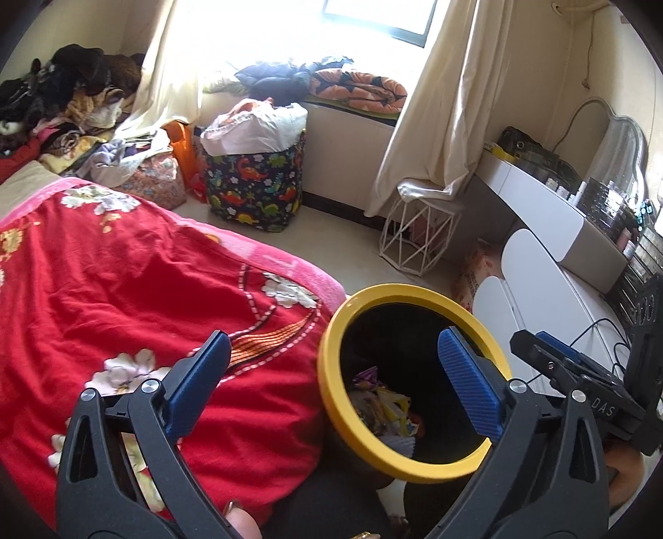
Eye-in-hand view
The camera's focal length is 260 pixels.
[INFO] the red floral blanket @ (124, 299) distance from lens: 23.9cm
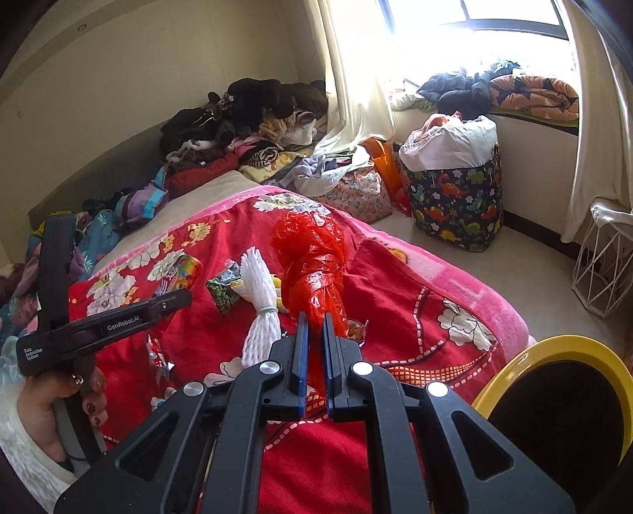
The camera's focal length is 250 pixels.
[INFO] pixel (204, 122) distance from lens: 144.7cm
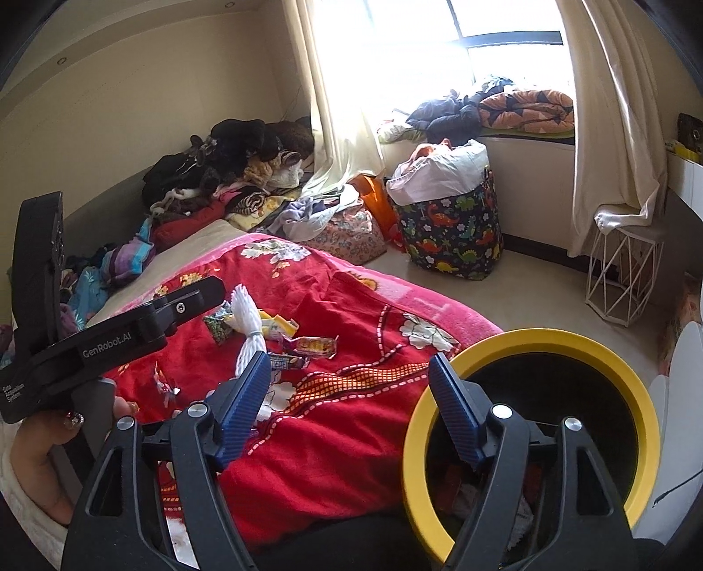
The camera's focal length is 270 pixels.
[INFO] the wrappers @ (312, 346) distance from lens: 34.9cm
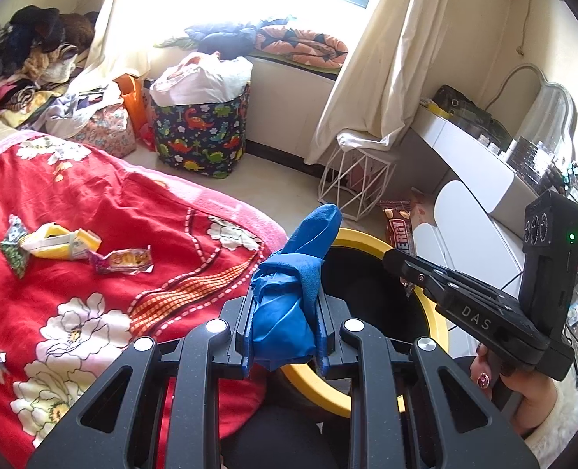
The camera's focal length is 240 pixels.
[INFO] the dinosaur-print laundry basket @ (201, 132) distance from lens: 100.3cm
